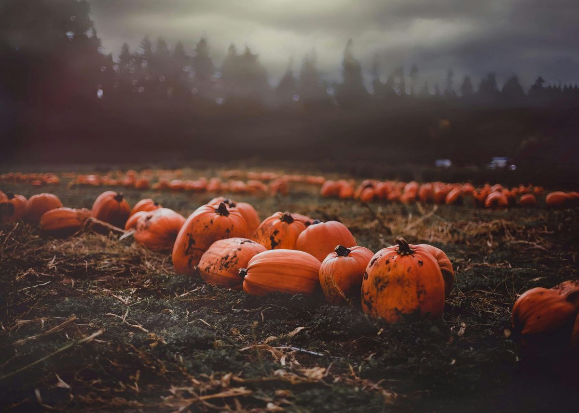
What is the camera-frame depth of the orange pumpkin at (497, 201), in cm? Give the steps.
Edge pixels: (484, 202), (508, 202)
Physical span across the view ≈ 36.7 cm
Span in pixels = 508 − 484 = 24 px
Focal length ≈ 370 px
Depth = focal length × physical span ÷ span in pixels = 370 × 36.7 ÷ 24 = 565.8 cm
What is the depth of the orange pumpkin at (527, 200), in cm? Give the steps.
Edge pixels: (518, 200), (536, 200)
Physical span across the view ≈ 26.9 cm
Span in pixels = 536 − 518 = 18 px
Depth = focal length × physical span ÷ span in pixels = 370 × 26.9 ÷ 18 = 552.9 cm
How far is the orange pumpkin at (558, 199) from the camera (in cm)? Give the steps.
Edge pixels: (545, 199), (569, 199)
Physical span across the view ≈ 34.0 cm
Span in pixels = 569 − 545 = 24 px
Depth = focal length × physical span ÷ span in pixels = 370 × 34.0 ÷ 24 = 524.2 cm
